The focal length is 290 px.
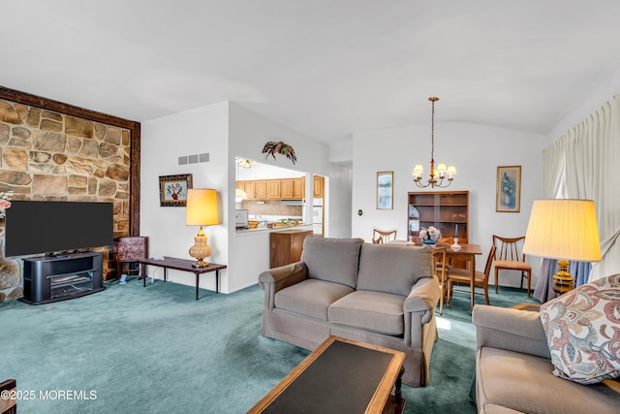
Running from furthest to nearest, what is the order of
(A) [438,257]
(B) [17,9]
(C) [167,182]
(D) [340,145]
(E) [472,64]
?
(D) [340,145]
(C) [167,182]
(A) [438,257]
(E) [472,64]
(B) [17,9]

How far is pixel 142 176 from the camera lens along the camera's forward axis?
5.36 m

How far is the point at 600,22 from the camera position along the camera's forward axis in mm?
2074

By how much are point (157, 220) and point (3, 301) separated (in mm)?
2120

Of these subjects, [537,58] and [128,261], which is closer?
[537,58]

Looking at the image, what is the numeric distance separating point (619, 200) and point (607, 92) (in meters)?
1.10

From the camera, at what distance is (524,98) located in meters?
3.58

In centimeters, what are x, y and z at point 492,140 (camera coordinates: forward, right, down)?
(498, 310, -114)

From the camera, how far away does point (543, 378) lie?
1.43m

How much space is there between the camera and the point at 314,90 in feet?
12.5

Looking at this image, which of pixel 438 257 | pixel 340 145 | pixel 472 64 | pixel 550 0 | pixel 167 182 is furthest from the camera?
pixel 340 145

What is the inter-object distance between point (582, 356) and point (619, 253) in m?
1.51

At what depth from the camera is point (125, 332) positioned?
9.77 ft

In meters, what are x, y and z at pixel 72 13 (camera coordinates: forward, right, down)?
(2.33, -1.89, -1.54)

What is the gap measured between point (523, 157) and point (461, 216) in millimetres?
1336

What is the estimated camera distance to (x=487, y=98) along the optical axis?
12.5 ft

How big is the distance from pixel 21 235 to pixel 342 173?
6154 millimetres

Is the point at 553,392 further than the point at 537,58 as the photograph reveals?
No

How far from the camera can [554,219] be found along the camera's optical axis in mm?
1937

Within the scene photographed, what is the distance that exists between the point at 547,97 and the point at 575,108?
1.35 feet

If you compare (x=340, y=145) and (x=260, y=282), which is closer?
(x=260, y=282)

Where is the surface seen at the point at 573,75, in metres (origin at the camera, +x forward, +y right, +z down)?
(2.83, 2.55, -1.27)

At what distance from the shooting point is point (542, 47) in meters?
2.46
